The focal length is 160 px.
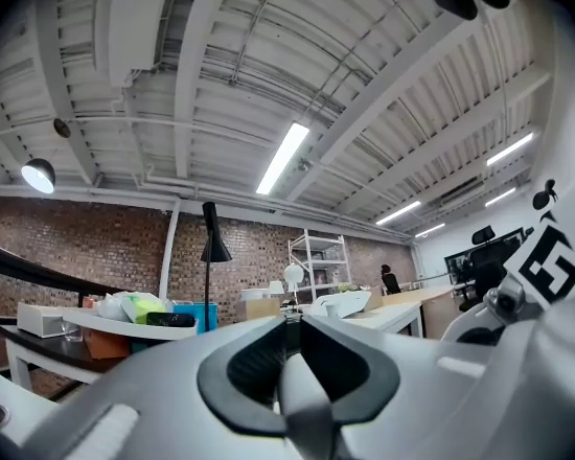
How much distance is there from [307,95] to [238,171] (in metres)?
1.572

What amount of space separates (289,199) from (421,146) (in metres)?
2.609

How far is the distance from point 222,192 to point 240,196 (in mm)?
326

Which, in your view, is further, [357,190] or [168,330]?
[357,190]

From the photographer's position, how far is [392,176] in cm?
272.4

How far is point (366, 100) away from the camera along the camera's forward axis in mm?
1451

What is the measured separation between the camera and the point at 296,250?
322.4 cm

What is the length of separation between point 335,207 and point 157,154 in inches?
151.39

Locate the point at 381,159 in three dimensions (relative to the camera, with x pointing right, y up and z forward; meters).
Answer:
(1.680, 1.297, 2.516)

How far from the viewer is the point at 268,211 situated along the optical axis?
3271 mm

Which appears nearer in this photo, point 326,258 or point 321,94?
point 321,94

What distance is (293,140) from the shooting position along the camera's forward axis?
1.533 meters

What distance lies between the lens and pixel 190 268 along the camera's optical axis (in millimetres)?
2151

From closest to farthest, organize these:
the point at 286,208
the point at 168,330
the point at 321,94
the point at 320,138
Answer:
1. the point at 168,330
2. the point at 321,94
3. the point at 320,138
4. the point at 286,208

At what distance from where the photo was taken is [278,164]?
5.953 ft

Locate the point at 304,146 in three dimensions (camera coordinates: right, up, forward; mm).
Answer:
(258, 1265, 2264)

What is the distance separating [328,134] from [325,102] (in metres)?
0.426

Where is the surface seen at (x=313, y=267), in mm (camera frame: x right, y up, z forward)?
(496, -716, 2980)

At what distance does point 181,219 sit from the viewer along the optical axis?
2.367 m

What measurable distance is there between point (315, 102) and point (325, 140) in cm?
52.3

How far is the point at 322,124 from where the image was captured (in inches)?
76.32

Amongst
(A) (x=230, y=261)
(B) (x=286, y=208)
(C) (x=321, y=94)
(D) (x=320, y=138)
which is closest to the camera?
(C) (x=321, y=94)
